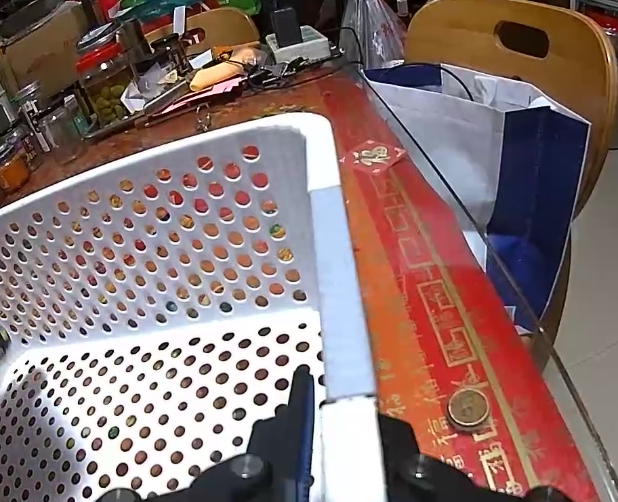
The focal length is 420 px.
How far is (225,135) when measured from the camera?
21.2 centimetres

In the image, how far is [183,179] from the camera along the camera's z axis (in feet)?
0.747

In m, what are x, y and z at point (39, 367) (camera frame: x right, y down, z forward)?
(-0.220, 0.090, 0.277)

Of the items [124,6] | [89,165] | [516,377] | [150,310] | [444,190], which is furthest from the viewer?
[124,6]

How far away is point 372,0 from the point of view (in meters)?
0.836

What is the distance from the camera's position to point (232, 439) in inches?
8.25

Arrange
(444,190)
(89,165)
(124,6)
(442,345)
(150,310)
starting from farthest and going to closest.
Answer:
1. (124,6)
2. (89,165)
3. (444,190)
4. (150,310)
5. (442,345)

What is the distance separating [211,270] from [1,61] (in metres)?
1.275

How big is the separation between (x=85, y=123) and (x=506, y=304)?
0.779 metres

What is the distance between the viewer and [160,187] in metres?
0.230

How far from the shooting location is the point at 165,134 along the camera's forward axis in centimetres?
62.5

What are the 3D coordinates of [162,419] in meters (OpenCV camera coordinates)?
(-0.090, 0.100, 0.227)

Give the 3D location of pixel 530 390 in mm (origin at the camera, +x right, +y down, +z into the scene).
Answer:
(126, 79, 204)

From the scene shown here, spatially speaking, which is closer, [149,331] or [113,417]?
[113,417]

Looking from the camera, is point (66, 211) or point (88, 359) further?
point (88, 359)

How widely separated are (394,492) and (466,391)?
15.4 centimetres

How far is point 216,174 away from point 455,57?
0.603m

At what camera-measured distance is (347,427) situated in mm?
80

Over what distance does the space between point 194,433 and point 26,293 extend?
0.586 ft

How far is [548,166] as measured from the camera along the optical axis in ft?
1.580

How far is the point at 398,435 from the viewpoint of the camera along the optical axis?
91 millimetres

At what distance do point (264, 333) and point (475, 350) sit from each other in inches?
5.22
